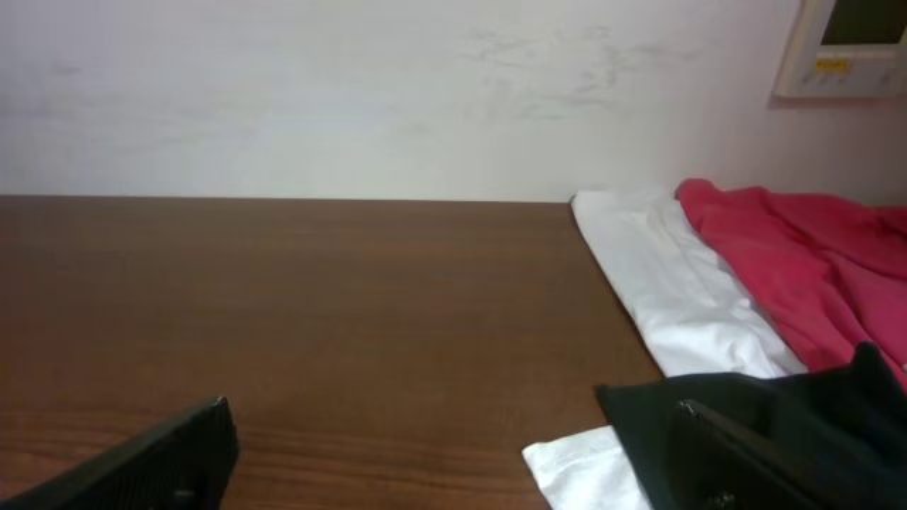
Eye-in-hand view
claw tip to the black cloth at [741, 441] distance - 5.2 cm
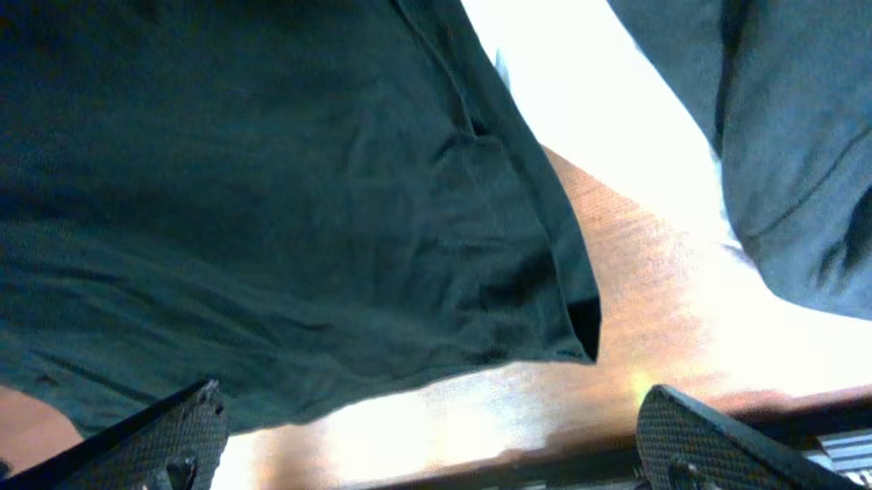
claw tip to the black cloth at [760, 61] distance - 16.1 cm
